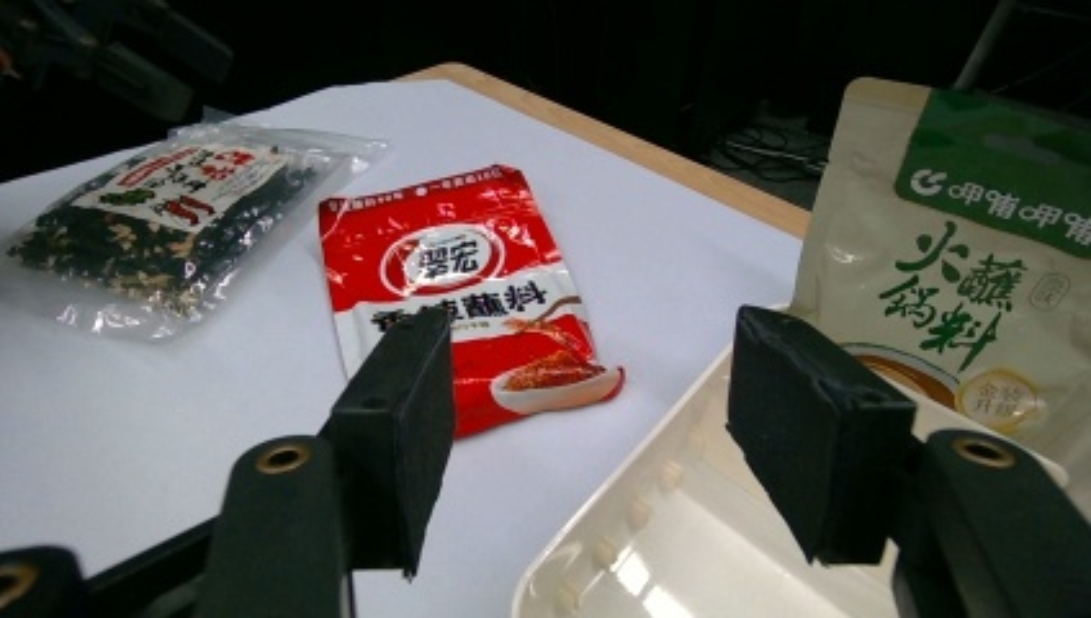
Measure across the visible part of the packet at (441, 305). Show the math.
True span ≈ 15.5 cm
Endpoints: (338, 331), (570, 273)
Span in the image = √((570 − 338)² + (331 − 273)²) = 239 px
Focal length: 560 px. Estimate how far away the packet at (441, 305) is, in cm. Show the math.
Depth = focal length × true span ÷ span in the image = 560 × 15.5 ÷ 239 = 36.3 cm
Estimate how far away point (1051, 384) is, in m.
0.226
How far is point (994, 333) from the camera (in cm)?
23.5
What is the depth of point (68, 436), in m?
0.292
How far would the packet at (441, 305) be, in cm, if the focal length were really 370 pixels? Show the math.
Depth = focal length × true span ÷ span in the image = 370 × 15.5 ÷ 239 = 24.0 cm
